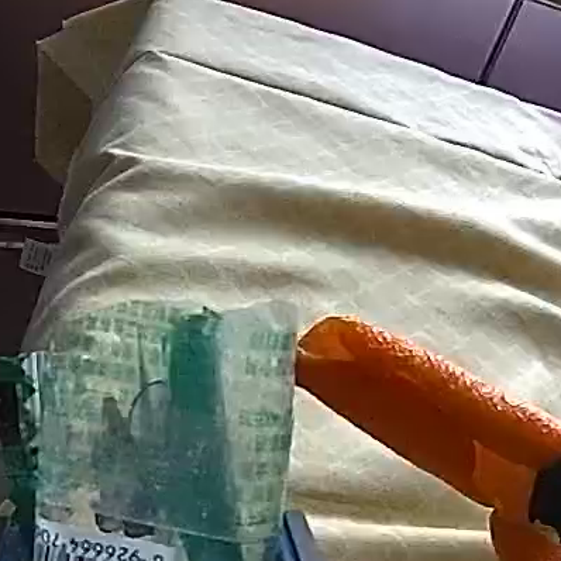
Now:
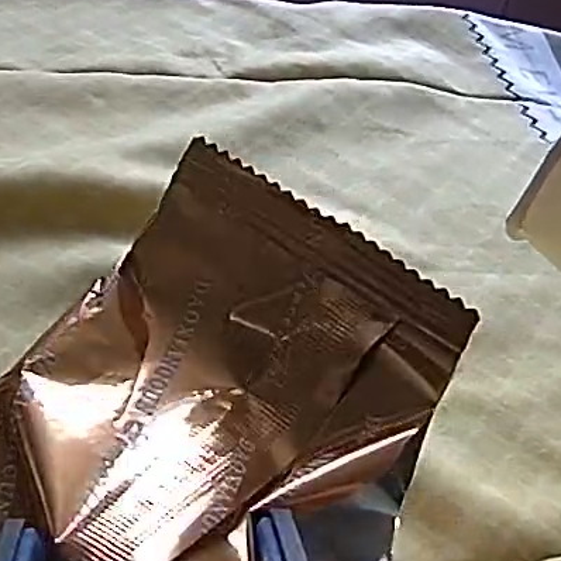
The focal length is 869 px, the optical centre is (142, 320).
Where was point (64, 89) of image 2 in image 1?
[449, 155]
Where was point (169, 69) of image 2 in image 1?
[516, 160]
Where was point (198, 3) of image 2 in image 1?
[522, 108]
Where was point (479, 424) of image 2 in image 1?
out of view
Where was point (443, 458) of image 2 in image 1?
out of view
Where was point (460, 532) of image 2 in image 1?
out of view
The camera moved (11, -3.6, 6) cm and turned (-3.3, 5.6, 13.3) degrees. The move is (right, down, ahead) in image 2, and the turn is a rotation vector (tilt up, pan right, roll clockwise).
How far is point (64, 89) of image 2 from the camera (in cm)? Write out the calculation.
Same point in image 1: (449, 155)
Lens distortion: too large to triangulate
Estimated depth ≈ 32.3 cm
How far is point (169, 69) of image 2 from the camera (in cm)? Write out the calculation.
Same point in image 1: (516, 160)
Lens distortion: too large to triangulate
Estimated depth ≈ 34.7 cm
